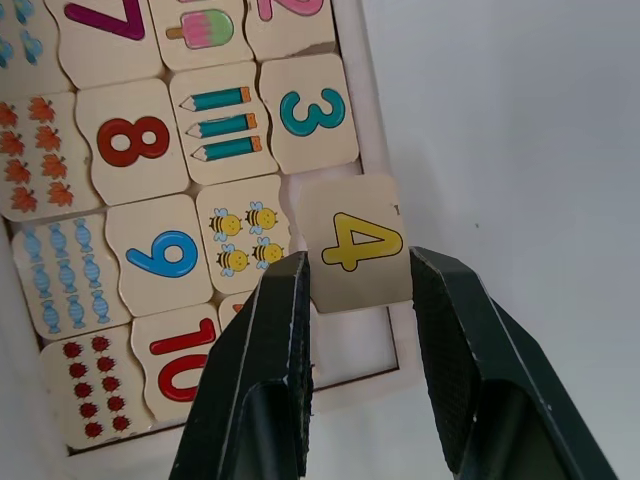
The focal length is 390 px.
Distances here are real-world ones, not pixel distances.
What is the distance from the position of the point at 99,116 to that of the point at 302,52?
0.065 metres

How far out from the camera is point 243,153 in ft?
0.407

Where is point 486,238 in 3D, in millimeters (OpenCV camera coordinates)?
(62, 0, 144)

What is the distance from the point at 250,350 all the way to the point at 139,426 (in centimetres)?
9.0

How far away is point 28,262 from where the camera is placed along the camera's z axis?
0.391ft

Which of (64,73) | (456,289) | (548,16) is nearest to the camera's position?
(456,289)

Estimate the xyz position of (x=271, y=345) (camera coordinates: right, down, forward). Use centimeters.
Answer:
(-0.8, 1.8, 6.6)

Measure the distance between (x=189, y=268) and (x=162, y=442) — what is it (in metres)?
0.062

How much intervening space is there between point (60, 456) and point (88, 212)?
83 millimetres

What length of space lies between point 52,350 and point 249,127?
0.094m

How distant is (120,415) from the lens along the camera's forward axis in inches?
5.00

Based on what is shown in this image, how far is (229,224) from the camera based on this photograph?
0.125 m

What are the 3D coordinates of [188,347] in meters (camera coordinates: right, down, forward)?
(-0.043, 0.035, 0.128)

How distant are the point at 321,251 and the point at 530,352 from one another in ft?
0.167

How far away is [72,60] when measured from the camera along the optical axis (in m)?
0.115

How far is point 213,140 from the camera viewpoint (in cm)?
12.2

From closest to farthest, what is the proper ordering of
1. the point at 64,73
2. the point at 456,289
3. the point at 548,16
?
the point at 456,289, the point at 64,73, the point at 548,16

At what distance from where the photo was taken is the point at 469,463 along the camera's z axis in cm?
6.8

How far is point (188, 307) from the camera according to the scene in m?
0.127

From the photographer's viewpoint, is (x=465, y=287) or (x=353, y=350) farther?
(x=353, y=350)

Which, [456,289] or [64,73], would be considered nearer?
[456,289]

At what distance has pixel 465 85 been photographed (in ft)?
0.452
